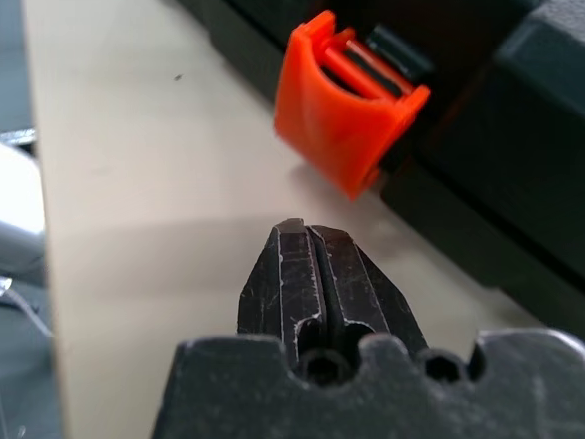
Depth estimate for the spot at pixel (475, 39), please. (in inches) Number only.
3.1
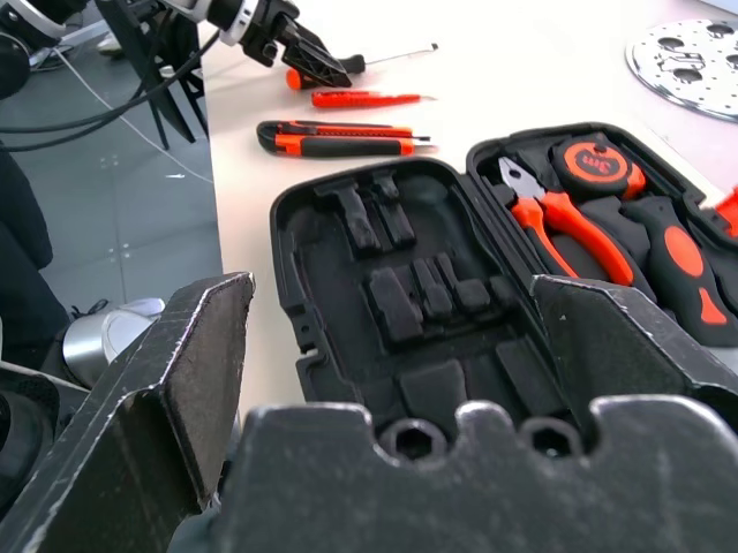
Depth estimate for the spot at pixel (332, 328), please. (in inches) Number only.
11.1
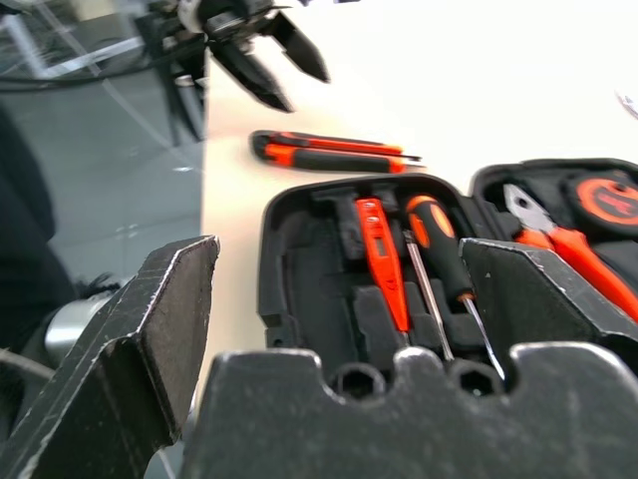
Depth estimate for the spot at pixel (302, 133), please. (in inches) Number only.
14.0
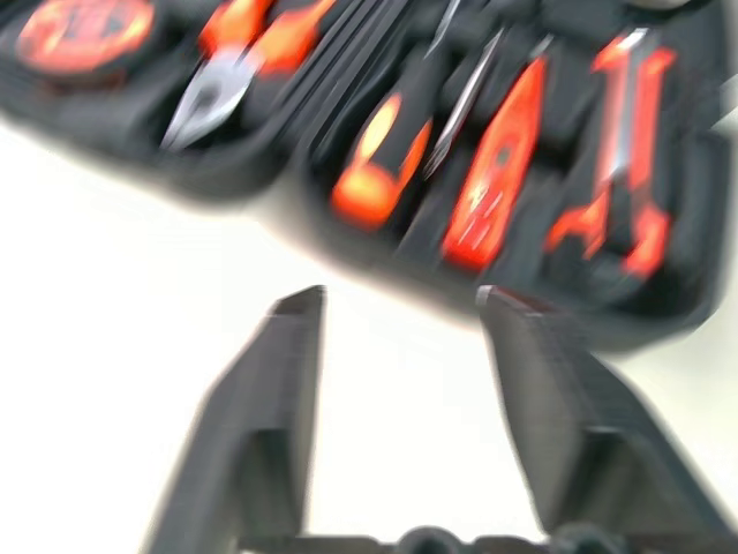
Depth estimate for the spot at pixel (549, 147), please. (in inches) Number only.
7.1
